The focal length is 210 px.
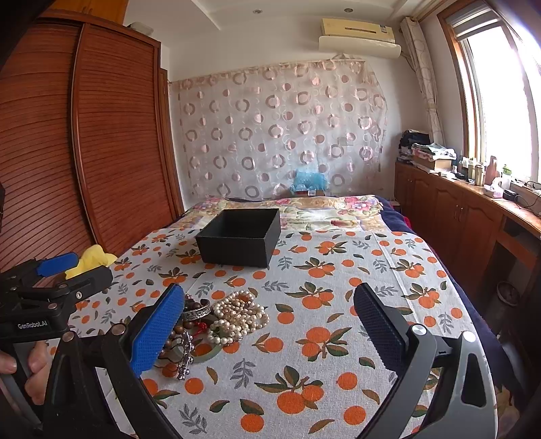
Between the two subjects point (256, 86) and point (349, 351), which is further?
point (256, 86)

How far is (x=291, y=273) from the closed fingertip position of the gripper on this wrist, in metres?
0.20

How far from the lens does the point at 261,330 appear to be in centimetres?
22.9

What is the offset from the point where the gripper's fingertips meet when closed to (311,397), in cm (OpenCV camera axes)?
(3.9, 12.4, 1.6)

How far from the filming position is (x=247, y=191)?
2283 mm

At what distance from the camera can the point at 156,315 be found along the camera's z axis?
77 millimetres

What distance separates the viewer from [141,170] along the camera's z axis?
107.2cm

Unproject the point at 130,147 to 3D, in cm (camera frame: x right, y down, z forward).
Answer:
(-80.7, -46.7, 94.1)

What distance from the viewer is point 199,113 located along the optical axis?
77.48 inches

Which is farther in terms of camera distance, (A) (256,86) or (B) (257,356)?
(A) (256,86)

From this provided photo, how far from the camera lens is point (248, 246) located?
1.089ft

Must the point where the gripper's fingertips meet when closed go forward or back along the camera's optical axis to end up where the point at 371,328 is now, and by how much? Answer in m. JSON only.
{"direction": "back", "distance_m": 0.047}

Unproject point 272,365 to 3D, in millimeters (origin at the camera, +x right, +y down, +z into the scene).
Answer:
(3, 145, 185)

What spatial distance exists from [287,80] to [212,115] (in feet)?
2.89

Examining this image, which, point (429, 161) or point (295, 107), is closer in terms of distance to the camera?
point (429, 161)

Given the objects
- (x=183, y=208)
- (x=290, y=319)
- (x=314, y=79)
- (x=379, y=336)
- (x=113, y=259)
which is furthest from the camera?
(x=183, y=208)

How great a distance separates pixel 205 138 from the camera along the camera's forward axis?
2.08 m

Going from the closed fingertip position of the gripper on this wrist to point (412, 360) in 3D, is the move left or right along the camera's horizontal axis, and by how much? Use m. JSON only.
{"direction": "right", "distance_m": 0.045}

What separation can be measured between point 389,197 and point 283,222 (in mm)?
1521

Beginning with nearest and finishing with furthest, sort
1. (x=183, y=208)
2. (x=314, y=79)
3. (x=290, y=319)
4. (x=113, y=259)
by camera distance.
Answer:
(x=290, y=319) → (x=113, y=259) → (x=314, y=79) → (x=183, y=208)

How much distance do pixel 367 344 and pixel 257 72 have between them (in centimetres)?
234.4

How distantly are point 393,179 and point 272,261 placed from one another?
218.1 cm

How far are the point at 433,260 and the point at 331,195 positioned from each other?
6.279 feet

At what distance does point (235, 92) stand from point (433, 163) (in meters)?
2.00

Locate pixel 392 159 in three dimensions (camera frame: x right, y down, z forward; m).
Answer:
(1.322, -0.740, 1.883)

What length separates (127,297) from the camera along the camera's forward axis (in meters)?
0.29

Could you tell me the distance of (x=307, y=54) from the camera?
1.59 metres
